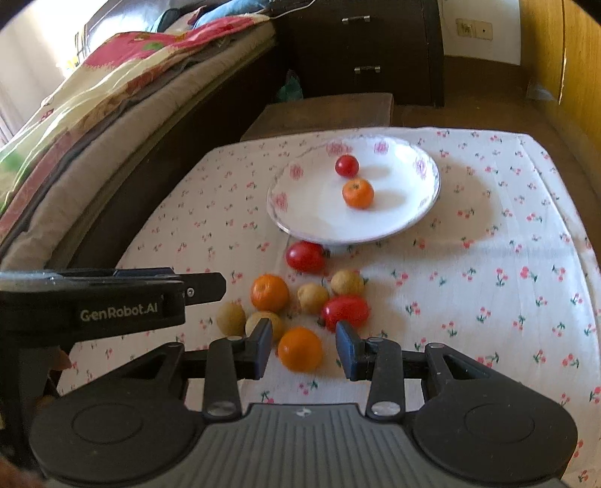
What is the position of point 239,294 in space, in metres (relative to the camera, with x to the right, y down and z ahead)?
(-0.063, 0.032, 0.267)

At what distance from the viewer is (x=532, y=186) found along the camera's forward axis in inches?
9.42

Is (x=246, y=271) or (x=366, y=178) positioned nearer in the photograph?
(x=246, y=271)

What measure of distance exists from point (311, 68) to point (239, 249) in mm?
878

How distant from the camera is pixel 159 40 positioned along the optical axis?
0.57 metres

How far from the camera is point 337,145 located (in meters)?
0.34

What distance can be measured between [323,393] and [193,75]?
61.8 centimetres

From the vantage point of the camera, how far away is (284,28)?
721 mm

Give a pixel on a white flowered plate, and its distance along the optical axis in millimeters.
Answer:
[312,222], 291 millimeters

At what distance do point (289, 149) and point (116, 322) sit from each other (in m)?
0.39

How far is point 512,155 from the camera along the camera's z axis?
0.905 ft

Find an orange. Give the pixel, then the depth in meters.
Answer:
[358, 193], 0.271 meters

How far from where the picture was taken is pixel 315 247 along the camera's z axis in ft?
0.81

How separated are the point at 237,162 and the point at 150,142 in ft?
0.58

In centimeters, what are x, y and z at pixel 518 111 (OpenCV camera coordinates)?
(84.8, -59.3, 73.8)

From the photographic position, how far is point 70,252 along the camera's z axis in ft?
1.00

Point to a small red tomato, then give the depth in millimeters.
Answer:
(346,166), 307 millimeters

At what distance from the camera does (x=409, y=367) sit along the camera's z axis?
0.283 ft

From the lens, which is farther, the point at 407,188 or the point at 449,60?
the point at 449,60

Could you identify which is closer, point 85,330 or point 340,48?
point 85,330
